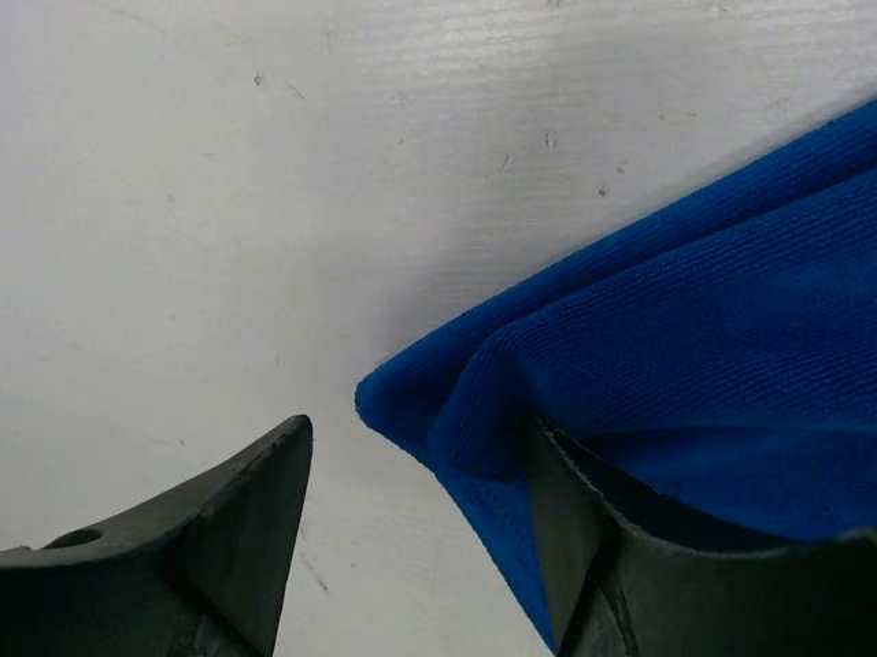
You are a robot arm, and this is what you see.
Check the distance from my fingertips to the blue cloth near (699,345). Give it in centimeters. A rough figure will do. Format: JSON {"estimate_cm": 7}
